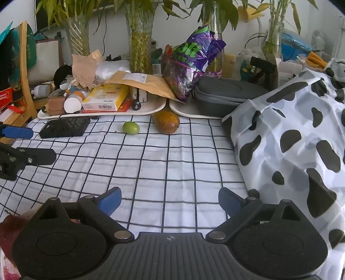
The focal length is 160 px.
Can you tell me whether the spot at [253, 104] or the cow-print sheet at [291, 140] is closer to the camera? Should be the cow-print sheet at [291, 140].
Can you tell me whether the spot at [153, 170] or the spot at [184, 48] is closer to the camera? Should be the spot at [153, 170].
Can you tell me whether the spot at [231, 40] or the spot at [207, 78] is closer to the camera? Should be the spot at [207, 78].
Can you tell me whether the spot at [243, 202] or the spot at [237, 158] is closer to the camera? Should be the spot at [243, 202].
